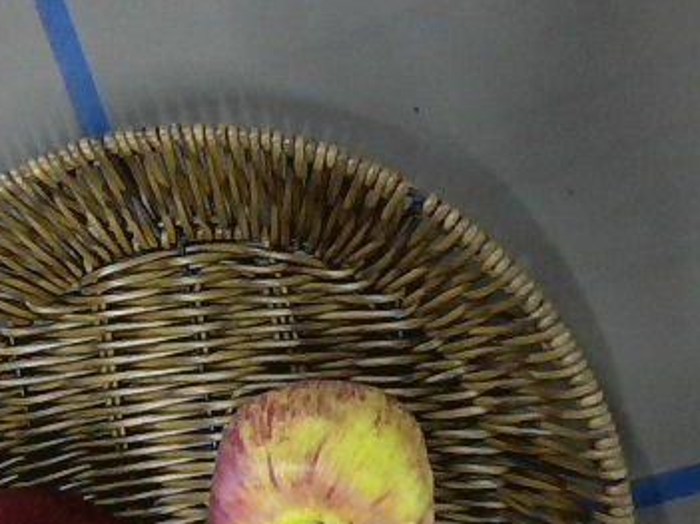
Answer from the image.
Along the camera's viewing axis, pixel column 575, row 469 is 288mm out.
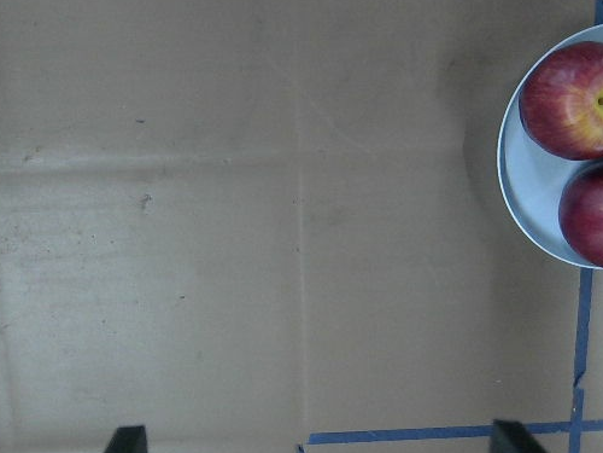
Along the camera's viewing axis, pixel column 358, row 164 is 439mm out.
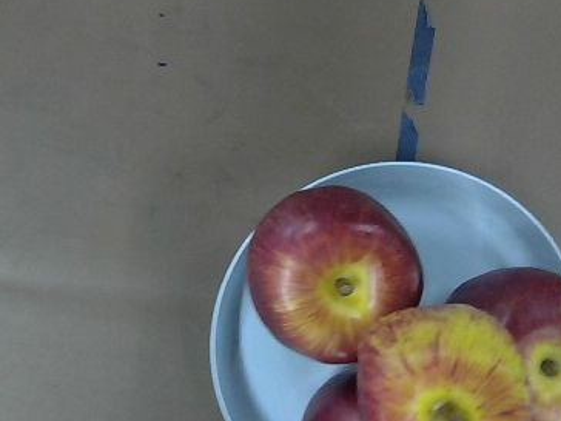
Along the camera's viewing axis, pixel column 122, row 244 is 357mm out.
